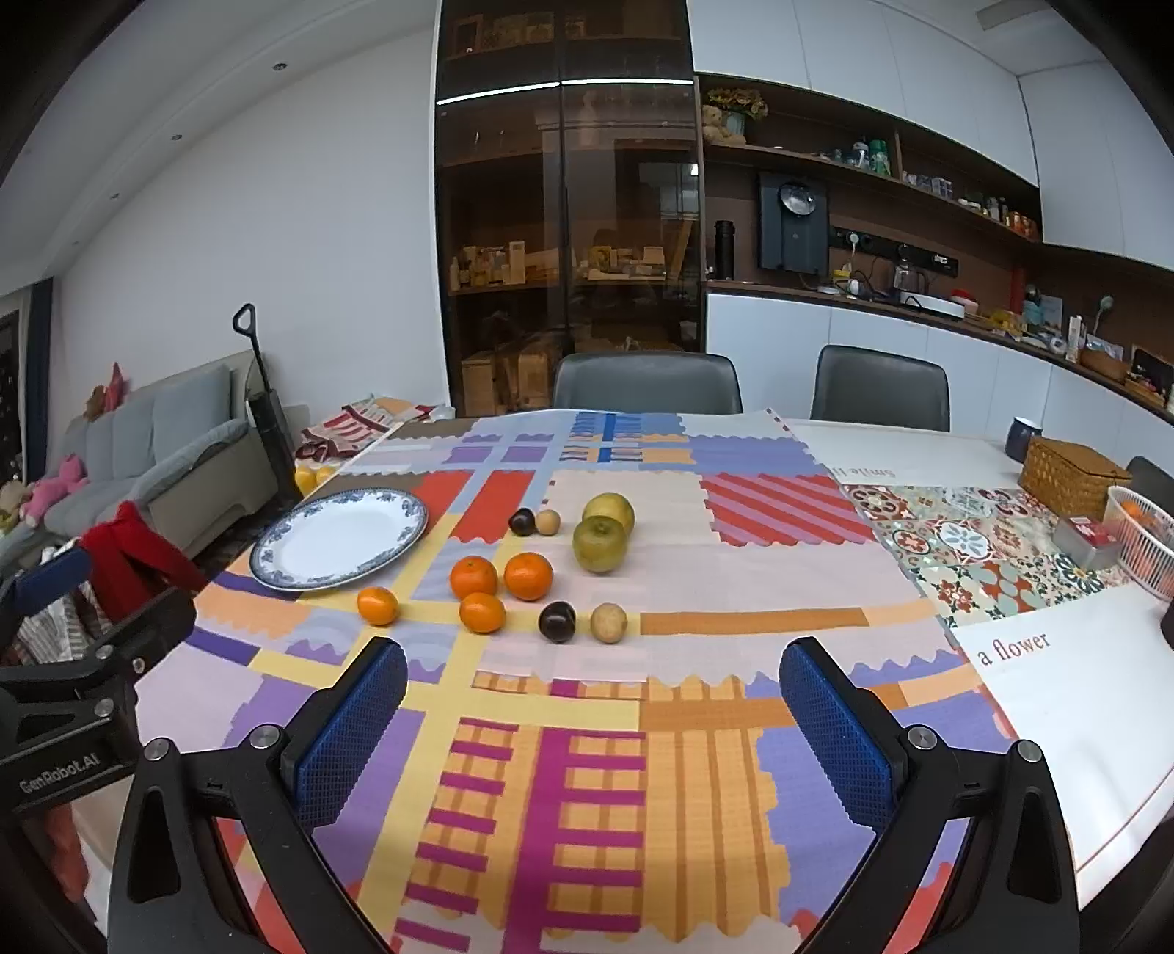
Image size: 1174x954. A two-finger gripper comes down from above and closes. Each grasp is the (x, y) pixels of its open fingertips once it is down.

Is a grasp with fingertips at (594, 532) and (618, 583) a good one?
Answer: Yes

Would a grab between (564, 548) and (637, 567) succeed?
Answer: Yes

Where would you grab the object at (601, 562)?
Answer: [[562, 552], [641, 562]]

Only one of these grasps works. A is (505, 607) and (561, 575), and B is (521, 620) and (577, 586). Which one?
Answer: A

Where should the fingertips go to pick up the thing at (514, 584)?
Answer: [[489, 598], [567, 575]]

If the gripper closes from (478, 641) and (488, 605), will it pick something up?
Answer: Yes

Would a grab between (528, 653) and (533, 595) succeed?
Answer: No

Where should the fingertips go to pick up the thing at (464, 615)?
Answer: [[443, 622], [525, 624]]

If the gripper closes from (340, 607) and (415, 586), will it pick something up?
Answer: No

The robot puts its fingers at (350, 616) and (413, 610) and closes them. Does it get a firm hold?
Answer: Yes

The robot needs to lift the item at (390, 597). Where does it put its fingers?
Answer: [[343, 615], [421, 614]]

